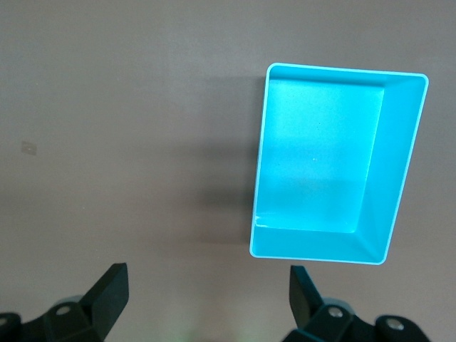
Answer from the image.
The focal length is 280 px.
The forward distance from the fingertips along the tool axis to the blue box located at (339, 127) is 37.4 centimeters.
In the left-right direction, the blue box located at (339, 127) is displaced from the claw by 22.4 centimeters right.
